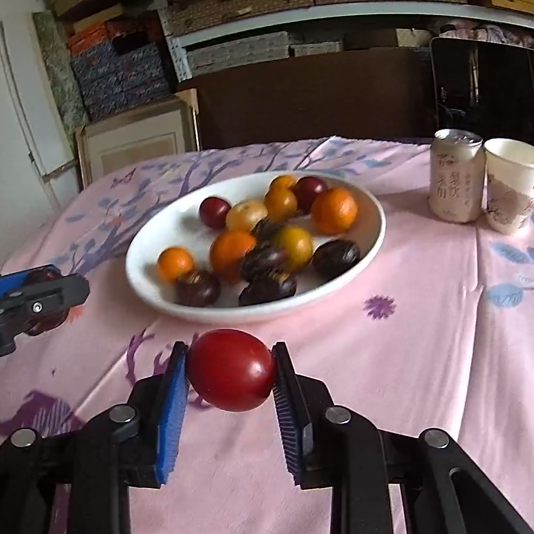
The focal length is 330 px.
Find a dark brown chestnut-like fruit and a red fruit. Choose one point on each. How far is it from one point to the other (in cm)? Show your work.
Dark brown chestnut-like fruit: at (336, 256), depth: about 25.5 cm
Red fruit: at (230, 366), depth: about 10.4 cm
Difference across the image: about 9.2 cm
Depth difference = 25.5 - 10.4 = 15.1 cm
Straight-line distance = sqrt(difference across the image^2 + depth difference^2) = sqrt(9.2^2 + 15.1^2) = 17.7 cm
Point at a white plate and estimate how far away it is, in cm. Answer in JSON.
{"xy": [176, 225], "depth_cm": 39.7}
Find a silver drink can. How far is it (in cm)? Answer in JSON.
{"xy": [456, 151], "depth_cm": 25.9}
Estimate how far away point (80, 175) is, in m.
1.522
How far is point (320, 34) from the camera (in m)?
0.975
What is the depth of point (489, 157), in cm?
23.8
